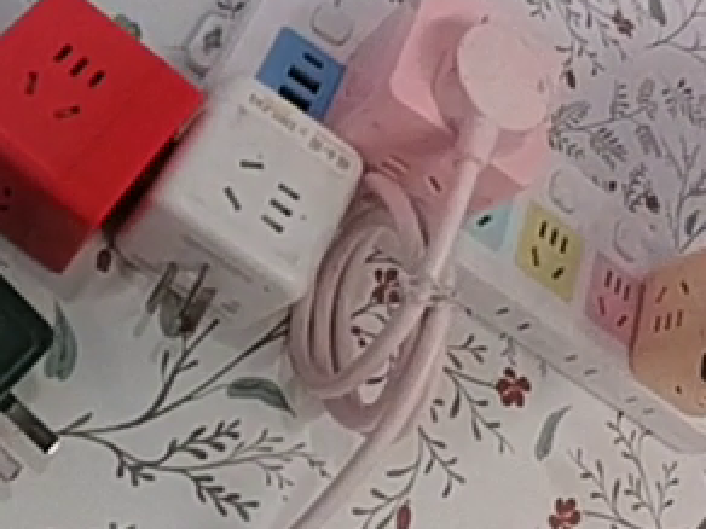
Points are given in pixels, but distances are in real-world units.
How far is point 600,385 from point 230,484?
0.575ft

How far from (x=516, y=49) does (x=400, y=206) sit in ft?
0.20

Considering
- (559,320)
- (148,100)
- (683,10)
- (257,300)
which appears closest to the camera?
(148,100)

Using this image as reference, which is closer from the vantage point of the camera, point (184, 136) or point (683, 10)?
point (184, 136)

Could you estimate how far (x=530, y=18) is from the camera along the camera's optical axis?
43.0cm

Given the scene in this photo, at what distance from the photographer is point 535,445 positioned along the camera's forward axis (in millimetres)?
350

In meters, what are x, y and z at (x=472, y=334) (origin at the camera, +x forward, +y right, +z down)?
(0.348, 0.051, 0.030)

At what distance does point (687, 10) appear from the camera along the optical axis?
1.717 ft

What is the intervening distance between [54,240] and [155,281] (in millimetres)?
47

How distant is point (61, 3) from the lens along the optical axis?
9.05 inches

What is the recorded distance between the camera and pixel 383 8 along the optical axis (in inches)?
14.80

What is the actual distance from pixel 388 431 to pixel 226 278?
0.227 ft

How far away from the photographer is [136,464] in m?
0.26

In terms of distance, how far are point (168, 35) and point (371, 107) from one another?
106 mm

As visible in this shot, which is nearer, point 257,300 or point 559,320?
point 257,300

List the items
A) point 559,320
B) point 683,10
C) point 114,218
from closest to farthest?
1. point 114,218
2. point 559,320
3. point 683,10

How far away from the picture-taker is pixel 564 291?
340 mm

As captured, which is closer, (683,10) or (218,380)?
(218,380)

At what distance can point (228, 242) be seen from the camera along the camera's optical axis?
23.9 cm

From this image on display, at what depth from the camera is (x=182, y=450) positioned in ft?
0.89

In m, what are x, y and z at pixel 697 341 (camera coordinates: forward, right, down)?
(0.316, 0.140, 0.032)

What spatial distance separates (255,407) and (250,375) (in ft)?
0.04

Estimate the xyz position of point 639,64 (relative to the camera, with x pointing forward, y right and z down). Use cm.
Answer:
(47.0, 17.6, -11.6)
